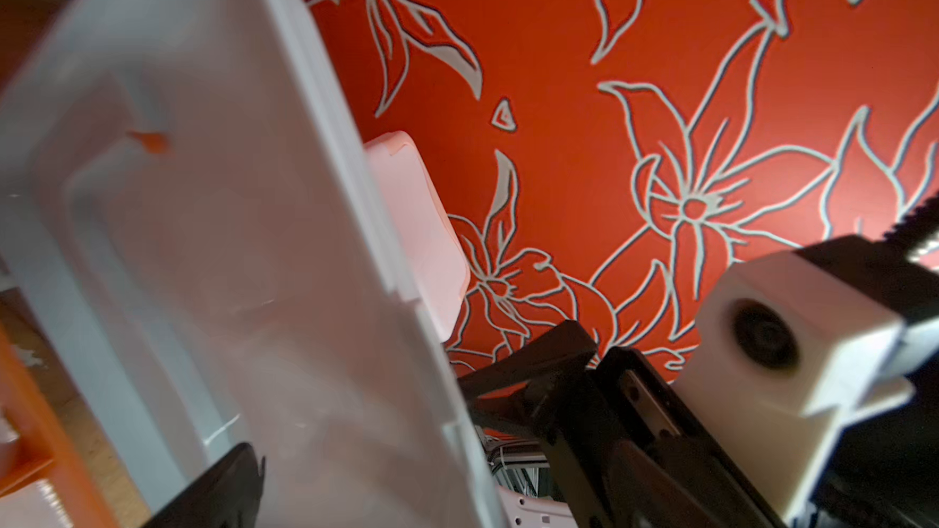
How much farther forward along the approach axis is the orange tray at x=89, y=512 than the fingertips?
It's 0.9 inches.

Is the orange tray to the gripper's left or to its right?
Looks like left.

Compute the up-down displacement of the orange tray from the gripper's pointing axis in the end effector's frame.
2.5 inches down in the tool frame.

